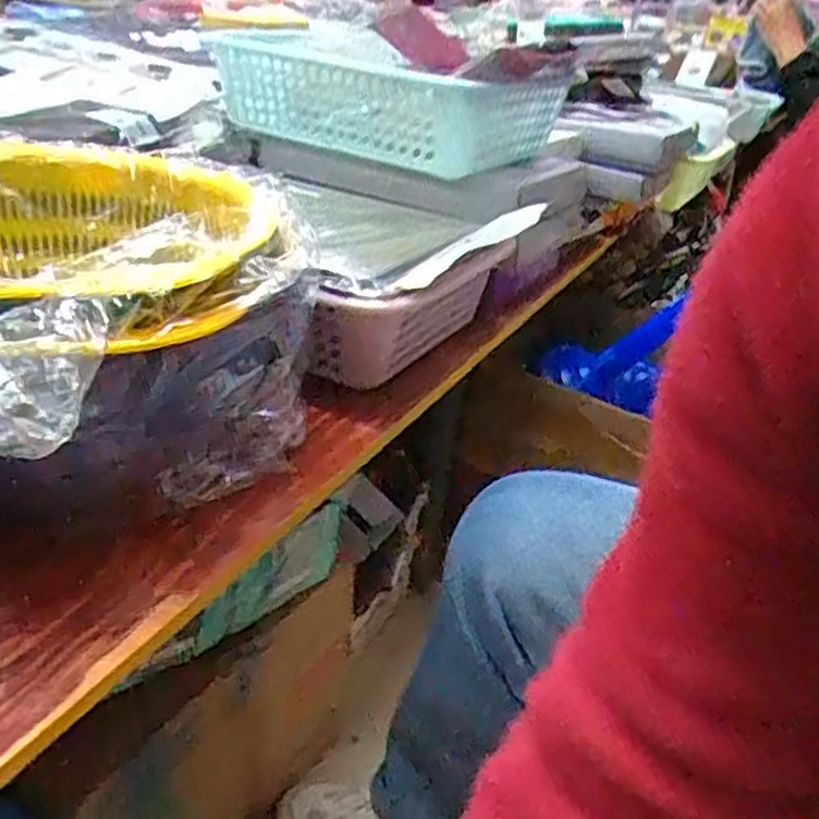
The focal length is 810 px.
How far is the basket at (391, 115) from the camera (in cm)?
69.5
